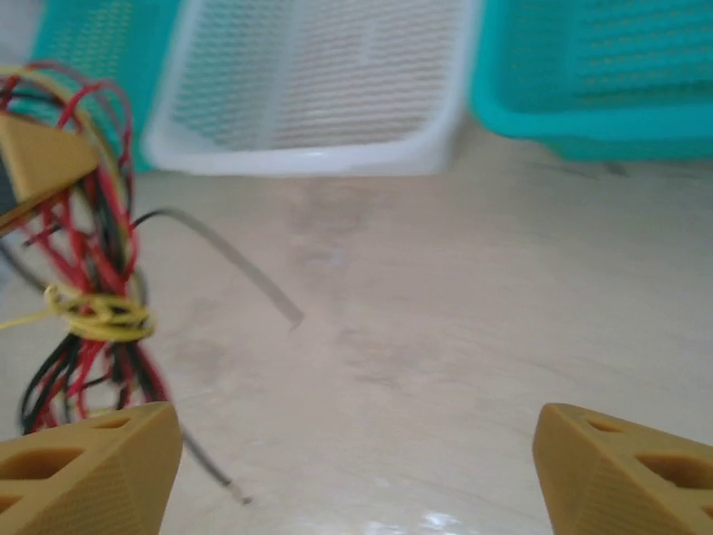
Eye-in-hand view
Is the gripper pointing at the white basket at pixel x=279, y=88 tightly enough, meaning within 3.9 cm?

no

How far is the teal basket at pixel x=593, y=78 laterally from where the fingertips are? Answer in a sentence.

The left-right offset of the teal basket at pixel x=593, y=78 with respect to the end effector is 16.6 cm right.

How far ahead of the fingertips, in the direction they point, is the teal basket at pixel x=593, y=78? Answer in a sentence.

Depth-wise, along the approach, the teal basket at pixel x=593, y=78 lies in front of the fingers by 27.0 cm.

State the up/down offset of the teal basket at pixel x=593, y=78 from the gripper's pointing line in the end effector's frame. Answer in a sentence.

Viewed through the wrist-mounted camera, the teal basket at pixel x=593, y=78 is displaced vertically from the gripper's boresight by 5.1 cm up.

How much more forward travel do the fingers need to be level with the white basket at pixel x=279, y=88? Answer in a sentence.

The forward distance from the fingertips along the approach axis to the white basket at pixel x=279, y=88 is 40.8 cm.

